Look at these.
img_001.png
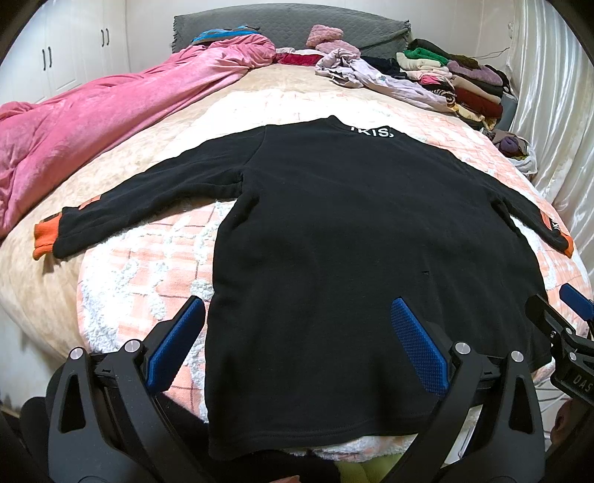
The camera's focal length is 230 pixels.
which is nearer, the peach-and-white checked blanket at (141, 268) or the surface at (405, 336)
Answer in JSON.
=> {"answer": "surface at (405, 336)"}
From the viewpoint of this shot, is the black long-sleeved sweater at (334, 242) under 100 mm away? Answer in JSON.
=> {"answer": false}
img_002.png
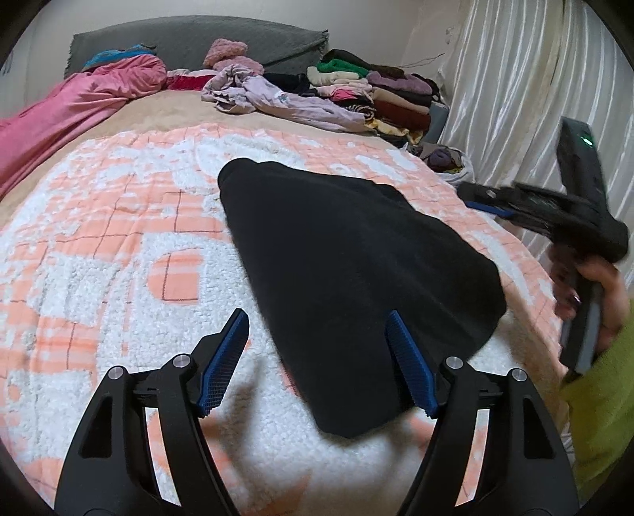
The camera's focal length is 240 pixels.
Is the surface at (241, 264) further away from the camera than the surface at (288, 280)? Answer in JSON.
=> {"answer": true}
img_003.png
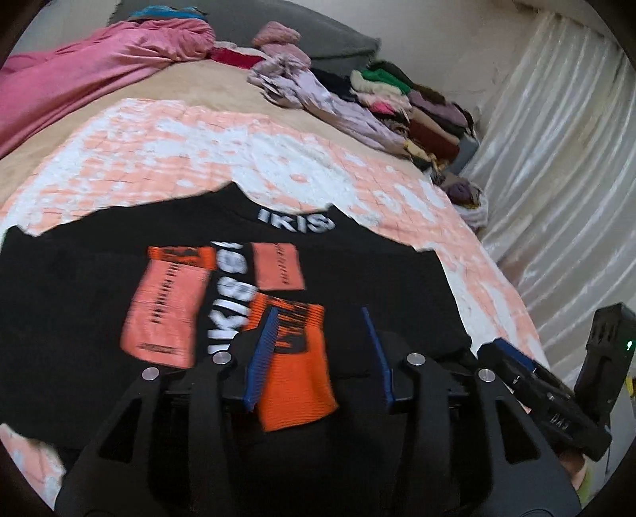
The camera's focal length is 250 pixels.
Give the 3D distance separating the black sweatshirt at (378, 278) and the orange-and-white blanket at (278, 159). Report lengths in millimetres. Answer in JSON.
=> {"answer_mm": 246}
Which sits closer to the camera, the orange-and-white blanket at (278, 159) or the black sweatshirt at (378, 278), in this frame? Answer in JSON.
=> {"answer": "black sweatshirt"}
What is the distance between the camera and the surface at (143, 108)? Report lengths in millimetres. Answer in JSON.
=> {"answer_mm": 325}
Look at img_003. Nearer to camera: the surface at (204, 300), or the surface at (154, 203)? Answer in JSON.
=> {"answer": "surface at (204, 300)"}
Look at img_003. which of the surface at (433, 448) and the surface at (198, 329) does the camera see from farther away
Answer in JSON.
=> {"answer": "surface at (198, 329)"}
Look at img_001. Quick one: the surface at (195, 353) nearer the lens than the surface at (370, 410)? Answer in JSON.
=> {"answer": false}
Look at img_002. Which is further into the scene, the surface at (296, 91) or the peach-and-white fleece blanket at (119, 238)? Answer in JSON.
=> {"answer": "surface at (296, 91)"}
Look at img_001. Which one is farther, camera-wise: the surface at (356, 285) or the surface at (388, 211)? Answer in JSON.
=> {"answer": "surface at (388, 211)"}
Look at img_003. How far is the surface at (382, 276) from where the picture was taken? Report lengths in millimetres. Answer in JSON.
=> {"answer_mm": 257}
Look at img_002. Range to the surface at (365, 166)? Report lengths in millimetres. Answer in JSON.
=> {"answer_mm": 482}
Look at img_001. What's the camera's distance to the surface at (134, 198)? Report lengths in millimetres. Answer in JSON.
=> {"answer_mm": 217}
